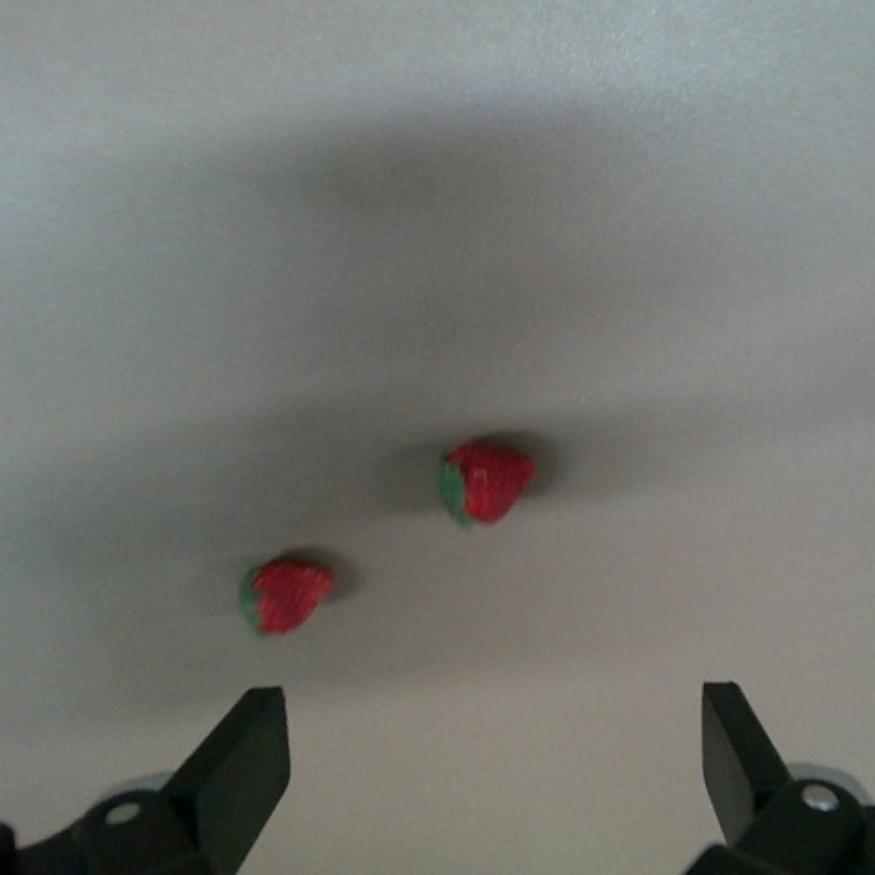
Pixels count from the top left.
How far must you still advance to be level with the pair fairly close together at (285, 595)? Looks like 12.7 centimetres.
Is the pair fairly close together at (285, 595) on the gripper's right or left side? Left, I think.
